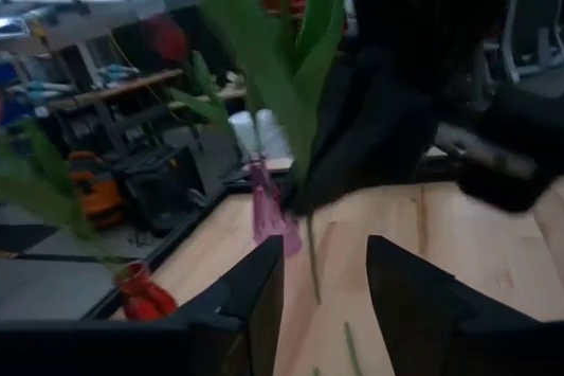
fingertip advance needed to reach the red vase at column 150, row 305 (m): 0.188
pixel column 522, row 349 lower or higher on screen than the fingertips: lower
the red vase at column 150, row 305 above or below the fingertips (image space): below
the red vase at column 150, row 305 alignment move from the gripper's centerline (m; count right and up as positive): (-0.161, -0.168)
